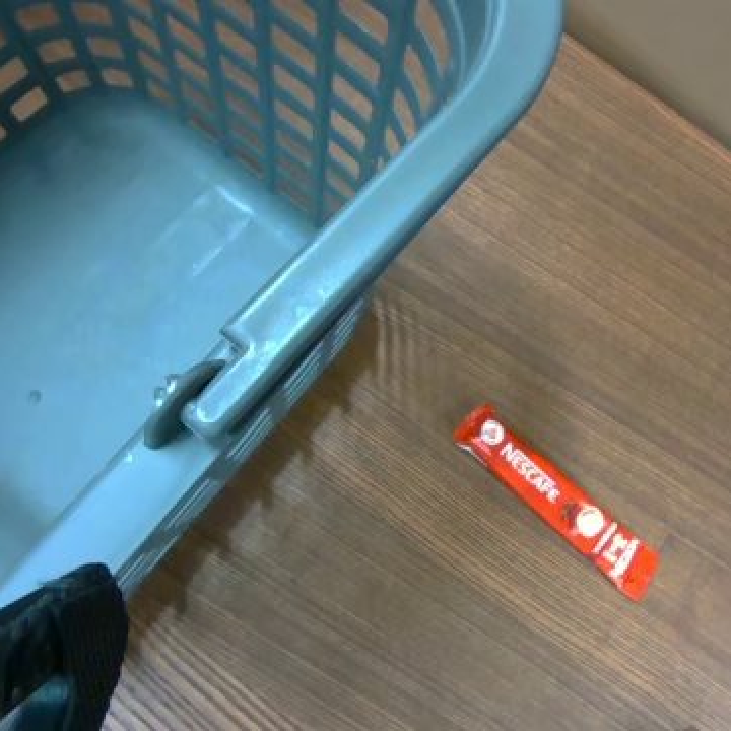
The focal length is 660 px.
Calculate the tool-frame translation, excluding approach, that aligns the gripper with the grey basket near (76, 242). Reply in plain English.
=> Shift 232 millimeters left and 37 millimeters down.
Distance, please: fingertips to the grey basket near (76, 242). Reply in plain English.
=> About 400 millimeters.
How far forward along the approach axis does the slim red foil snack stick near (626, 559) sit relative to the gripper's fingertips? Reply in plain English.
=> Around 253 millimeters forward.
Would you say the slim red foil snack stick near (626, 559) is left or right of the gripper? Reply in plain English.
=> That's right.
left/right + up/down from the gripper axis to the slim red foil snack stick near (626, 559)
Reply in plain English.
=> Shift 110 millimeters right and 223 millimeters down.
